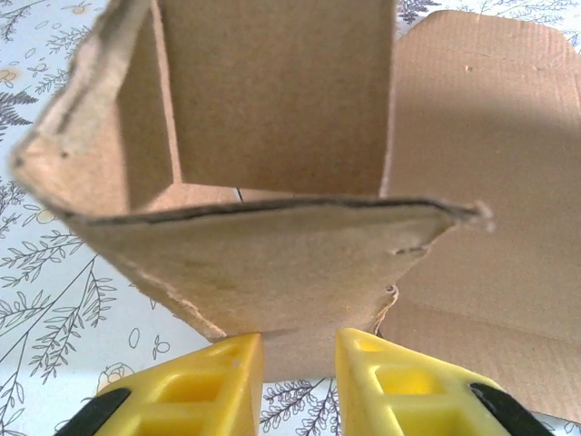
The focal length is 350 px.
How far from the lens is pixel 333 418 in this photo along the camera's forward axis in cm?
14.2

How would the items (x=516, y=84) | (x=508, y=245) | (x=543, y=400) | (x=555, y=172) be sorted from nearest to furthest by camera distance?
1. (x=543, y=400)
2. (x=508, y=245)
3. (x=555, y=172)
4. (x=516, y=84)

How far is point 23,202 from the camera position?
7.40 inches

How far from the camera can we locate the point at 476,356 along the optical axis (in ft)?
0.503

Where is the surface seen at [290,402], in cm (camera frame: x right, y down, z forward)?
(-0.1, 7.5, 14.4)

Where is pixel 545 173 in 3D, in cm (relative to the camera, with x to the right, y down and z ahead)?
(14.3, -2.6, 20.0)

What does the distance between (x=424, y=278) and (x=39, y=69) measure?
0.278 metres

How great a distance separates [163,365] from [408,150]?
178mm

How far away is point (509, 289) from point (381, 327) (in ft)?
0.218

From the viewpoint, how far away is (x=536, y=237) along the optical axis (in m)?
0.181

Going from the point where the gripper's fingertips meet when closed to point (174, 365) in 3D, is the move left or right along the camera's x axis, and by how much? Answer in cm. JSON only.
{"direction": "left", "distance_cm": 2.6}

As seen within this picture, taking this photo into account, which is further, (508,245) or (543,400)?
(508,245)

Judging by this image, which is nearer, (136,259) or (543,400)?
(136,259)

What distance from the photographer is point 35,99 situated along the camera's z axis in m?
0.225

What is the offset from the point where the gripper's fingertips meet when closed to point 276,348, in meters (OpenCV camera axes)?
(-0.007, 0.004, 0.010)

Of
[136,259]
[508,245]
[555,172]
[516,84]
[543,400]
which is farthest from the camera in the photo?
[516,84]

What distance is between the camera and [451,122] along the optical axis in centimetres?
21.7

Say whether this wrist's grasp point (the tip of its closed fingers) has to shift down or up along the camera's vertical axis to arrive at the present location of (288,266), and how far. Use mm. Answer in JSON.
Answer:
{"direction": "up", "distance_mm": 26}

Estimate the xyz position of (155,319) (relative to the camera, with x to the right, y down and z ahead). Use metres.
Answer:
(-0.063, 0.046, 0.160)

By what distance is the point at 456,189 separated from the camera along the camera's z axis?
195 millimetres

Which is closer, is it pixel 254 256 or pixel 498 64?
pixel 254 256

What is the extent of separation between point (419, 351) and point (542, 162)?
13.6 cm

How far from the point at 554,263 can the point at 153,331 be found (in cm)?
19.5

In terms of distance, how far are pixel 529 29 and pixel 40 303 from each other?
1.157 ft

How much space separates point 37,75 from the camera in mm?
235

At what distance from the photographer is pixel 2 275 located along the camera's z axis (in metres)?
0.168

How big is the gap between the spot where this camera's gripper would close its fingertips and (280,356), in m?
0.022
